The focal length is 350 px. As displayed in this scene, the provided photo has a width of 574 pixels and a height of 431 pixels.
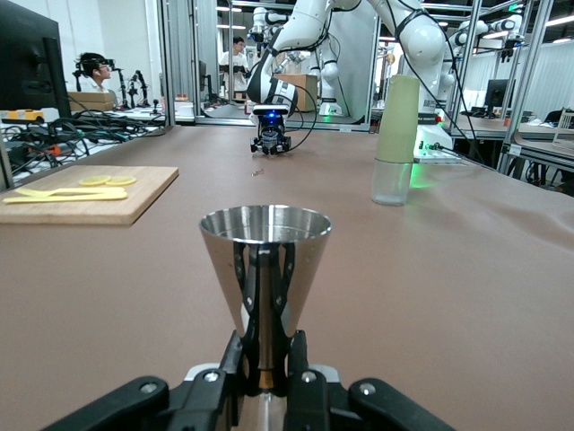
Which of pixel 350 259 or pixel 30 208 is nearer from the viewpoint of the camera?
pixel 350 259

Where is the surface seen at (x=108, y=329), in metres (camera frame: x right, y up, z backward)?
(-0.157, -0.095, -0.299)

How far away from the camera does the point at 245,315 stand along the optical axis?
11.5cm

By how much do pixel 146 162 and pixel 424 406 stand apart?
0.889 m

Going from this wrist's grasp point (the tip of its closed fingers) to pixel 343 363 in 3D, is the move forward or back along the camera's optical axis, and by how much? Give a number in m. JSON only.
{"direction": "forward", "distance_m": 0.111}

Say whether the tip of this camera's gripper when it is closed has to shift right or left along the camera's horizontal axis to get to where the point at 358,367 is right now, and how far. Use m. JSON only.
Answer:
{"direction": "right", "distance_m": 0.064}

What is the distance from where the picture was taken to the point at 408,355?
286 millimetres

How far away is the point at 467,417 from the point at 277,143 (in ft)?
3.216

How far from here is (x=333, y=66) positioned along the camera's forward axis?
2857 mm

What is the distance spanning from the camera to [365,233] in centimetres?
53.4

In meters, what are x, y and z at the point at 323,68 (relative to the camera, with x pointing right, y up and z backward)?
(0.281, 1.270, -2.925)

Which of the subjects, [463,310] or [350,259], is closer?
[463,310]

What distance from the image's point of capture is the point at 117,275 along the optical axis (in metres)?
0.385

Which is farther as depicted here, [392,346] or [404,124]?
[404,124]

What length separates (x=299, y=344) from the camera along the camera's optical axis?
145 millimetres

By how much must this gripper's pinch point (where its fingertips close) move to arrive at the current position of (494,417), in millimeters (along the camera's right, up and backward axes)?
(148, -72, -68)

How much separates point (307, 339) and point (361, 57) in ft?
9.044

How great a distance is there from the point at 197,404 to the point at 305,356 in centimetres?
4.9

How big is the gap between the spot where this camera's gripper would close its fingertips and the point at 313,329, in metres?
0.155

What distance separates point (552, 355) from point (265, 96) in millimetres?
1036

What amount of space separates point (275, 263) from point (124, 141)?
4.425 feet

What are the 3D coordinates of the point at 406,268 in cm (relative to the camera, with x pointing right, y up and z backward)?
(14.5, -6.2, -43.1)

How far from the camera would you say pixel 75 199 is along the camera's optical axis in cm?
55.5

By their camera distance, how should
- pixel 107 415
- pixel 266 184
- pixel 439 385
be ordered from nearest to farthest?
1. pixel 107 415
2. pixel 439 385
3. pixel 266 184

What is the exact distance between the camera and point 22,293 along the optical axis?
343 mm

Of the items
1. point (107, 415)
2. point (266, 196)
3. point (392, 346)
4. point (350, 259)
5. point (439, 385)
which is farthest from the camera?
point (266, 196)

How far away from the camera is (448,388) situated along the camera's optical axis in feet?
0.836
